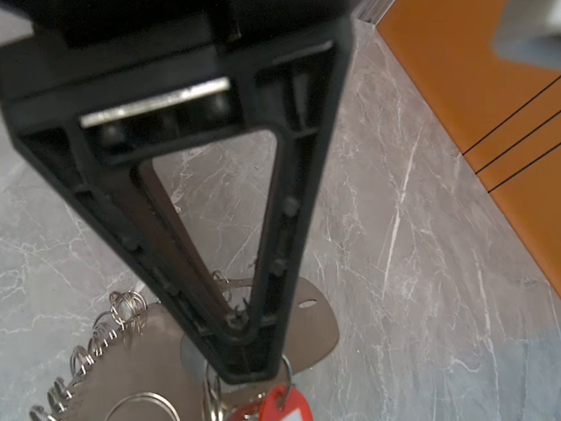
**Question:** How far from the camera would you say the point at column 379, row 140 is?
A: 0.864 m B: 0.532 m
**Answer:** B: 0.532 m

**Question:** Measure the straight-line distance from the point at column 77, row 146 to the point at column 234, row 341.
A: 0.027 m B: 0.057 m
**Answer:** B: 0.057 m

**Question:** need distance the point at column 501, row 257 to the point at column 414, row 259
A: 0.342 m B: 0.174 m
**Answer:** B: 0.174 m

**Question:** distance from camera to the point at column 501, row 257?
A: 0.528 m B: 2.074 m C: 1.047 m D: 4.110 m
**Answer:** A: 0.528 m

